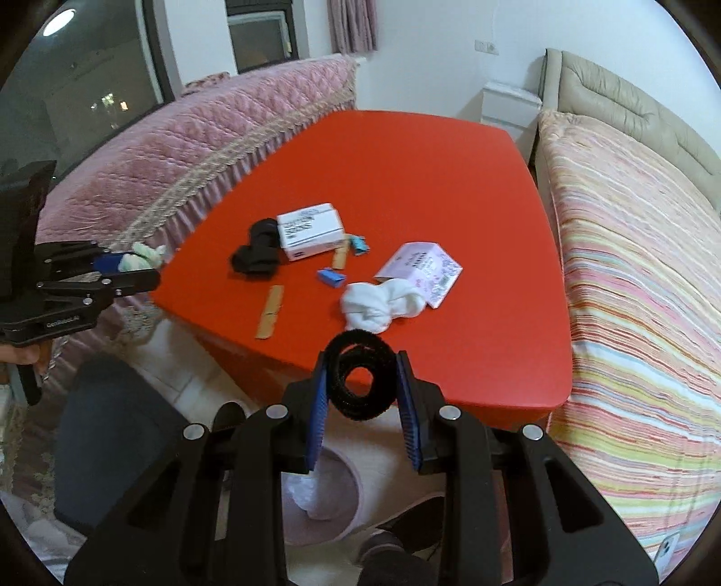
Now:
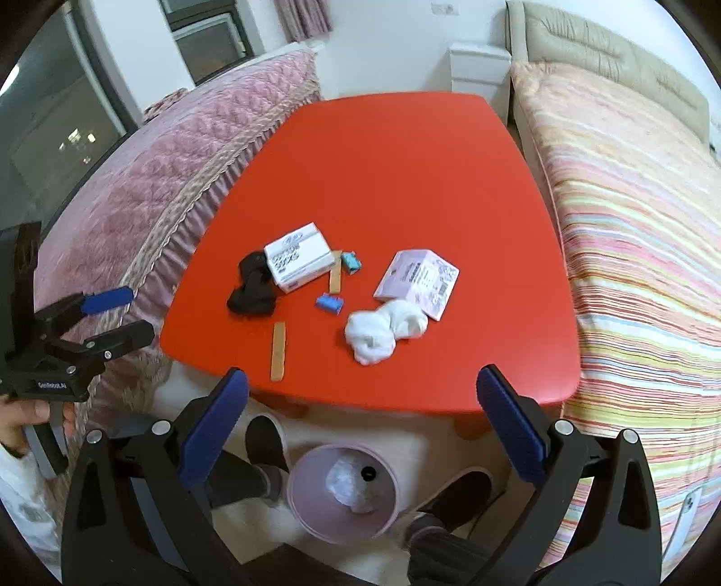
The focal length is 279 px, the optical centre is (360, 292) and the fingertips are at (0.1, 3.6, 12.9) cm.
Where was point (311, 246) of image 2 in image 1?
[324, 221]
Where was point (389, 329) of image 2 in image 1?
[386, 303]
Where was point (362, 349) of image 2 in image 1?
[355, 319]
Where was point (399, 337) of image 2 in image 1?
[395, 315]
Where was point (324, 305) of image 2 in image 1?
[325, 277]
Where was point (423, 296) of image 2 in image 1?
[424, 282]
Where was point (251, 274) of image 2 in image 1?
[260, 236]
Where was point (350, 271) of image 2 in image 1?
[356, 252]
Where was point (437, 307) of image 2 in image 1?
[436, 296]
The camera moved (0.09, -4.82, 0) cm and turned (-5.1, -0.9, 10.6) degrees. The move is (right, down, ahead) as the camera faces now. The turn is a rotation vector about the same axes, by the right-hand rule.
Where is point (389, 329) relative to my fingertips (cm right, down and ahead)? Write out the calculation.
In image 1: (386, 303)
Lens distortion: small
With the camera's turn undone = (386, 303) rotated by (5.1, 0.9, -10.6) degrees = (390, 273)
Shift in y = 273 − 329 = -56 px
Pixels from centre = 273 − 292 = -19 px
Depth = (focal length × move down − pixels from centre × move ahead) / shift = (279 × (-4.82) − (-19) × 0) / (-56) = (-1344.78 − 0) / (-56) = -1344.78 / (-56) = 24.0 cm
Right of the camera = (x − centre x) × depth / focal length = (389 − 360) × 24.0 / 279 = 2.5 cm
Down from the camera = (y − centre y) × depth / focal length = (329 − 292) × 24.0 / 279 = 3.2 cm
From the fingertips = (right, down, depth) − fingertips = (2.5, 3.2, 24.0) − (0.1, 3.6, 12.9) = (2.4, -0.4, 11.1) cm
Would the fingertips close on that exact spot? no
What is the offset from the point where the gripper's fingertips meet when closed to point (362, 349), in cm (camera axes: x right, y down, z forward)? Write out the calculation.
In image 1: (355, 319)
Lens distortion: small
With the camera's turn undone = (355, 319) rotated by (5.1, 0.9, -10.6) degrees = (362, 294)
Shift in y = 294 − 349 = -55 px
Pixels from centre = 294 − 292 = 2 px
Depth = (focal length × move down − pixels from centre × move ahead) / shift = (279 × (-4.82) − 2 × 0) / (-55) = (-1344.78 − 0) / (-55) = -1344.78 / (-55) = 24.5 cm
Right of the camera = (x − centre x) × depth / focal length = (362 − 360) × 24.5 / 279 = 0.2 cm
Down from the camera = (y − centre y) × depth / focal length = (349 − 292) × 24.5 / 279 = 5.0 cm
From the fingertips = (right, down, depth) − fingertips = (0.2, 5.0, 24.5) − (0.1, 3.6, 12.9) = (0.1, 1.4, 11.6) cm
Would the fingertips close on that exact spot? no
